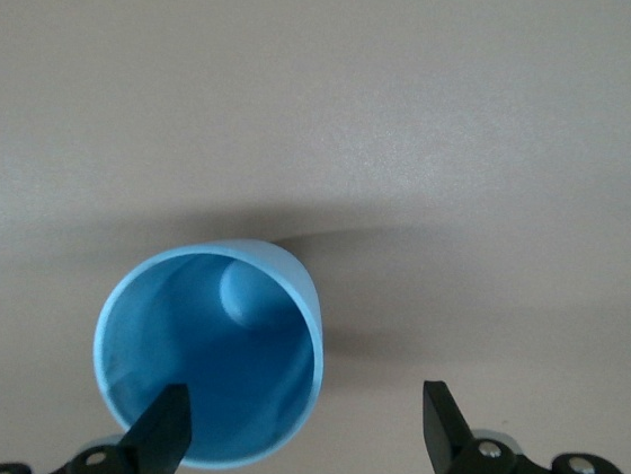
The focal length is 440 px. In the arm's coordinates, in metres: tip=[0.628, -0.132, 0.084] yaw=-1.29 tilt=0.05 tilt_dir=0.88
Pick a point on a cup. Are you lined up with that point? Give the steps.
Cup: at (218, 317)
Spot straight below the gripper: (306, 394)
Error right in the picture ≈ -0.057 m
Error up in the picture ≈ 0.007 m
Picture right, in the arm's axes = (cos(yaw), sin(yaw)) = (cos(-1.29), sin(-1.29)) = (0.277, -0.961)
Picture up, in the arm's axes = (-sin(yaw), cos(yaw)) = (0.961, 0.277)
Move = error right · picture right + error up · picture up = -0.057 · (0.277, -0.961) + 0.007 · (0.961, 0.277) = (-0.009, 0.057) m
New position = tip + move = (0.628, -0.132) + (-0.009, 0.057) = (0.619, -0.075) m
Length of the move = √((-0.009)² + 0.057²) = 0.058 m
Lined up (within 0.02 m)? 0.058 ≥ 0.02, so no
